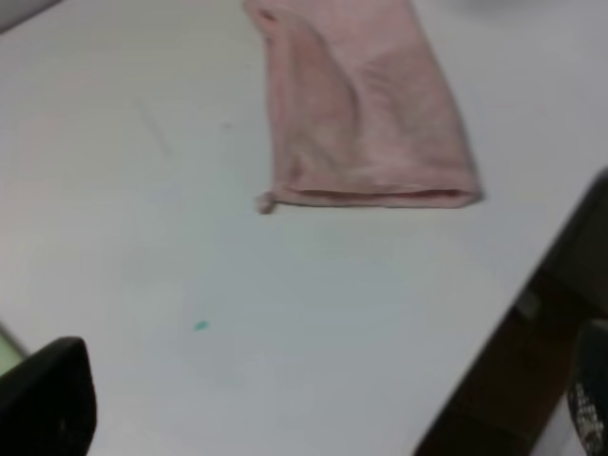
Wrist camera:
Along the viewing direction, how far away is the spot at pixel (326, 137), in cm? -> The spot at pixel (326, 137) sits about 49.5 cm away.
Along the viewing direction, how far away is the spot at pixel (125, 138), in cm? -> The spot at pixel (125, 138) sits about 52.9 cm away.
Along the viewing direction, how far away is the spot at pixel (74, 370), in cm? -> The spot at pixel (74, 370) sits about 10.0 cm away.
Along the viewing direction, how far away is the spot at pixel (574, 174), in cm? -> The spot at pixel (574, 174) sits about 51.8 cm away.
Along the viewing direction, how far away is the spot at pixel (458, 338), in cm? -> The spot at pixel (458, 338) sits about 42.3 cm away.
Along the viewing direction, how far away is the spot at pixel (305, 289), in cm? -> The spot at pixel (305, 289) sits about 44.2 cm away.
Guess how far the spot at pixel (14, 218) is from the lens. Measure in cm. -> Looks like 47.6 cm.
